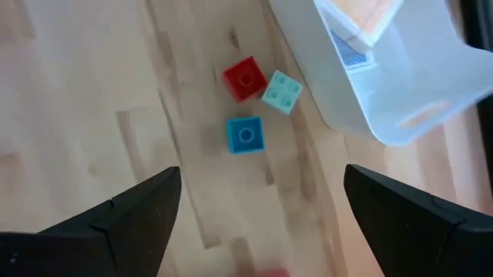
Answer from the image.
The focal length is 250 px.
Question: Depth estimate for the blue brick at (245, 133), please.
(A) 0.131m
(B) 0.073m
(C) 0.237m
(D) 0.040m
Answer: (C)

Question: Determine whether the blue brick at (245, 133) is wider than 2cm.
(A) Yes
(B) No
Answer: (A)

